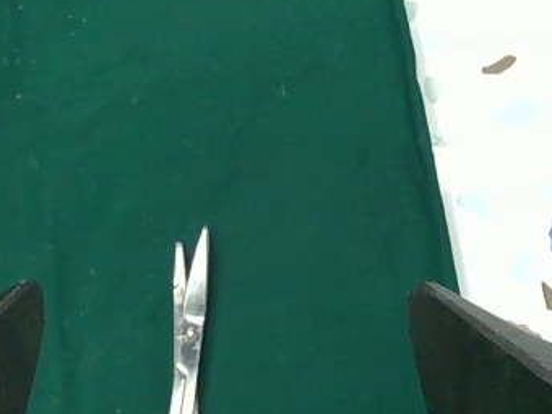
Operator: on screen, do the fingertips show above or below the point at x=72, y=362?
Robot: above
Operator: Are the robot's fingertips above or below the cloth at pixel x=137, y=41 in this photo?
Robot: below
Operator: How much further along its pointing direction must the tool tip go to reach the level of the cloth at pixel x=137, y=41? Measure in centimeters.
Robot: 18.2
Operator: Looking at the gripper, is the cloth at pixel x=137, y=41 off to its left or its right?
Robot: left
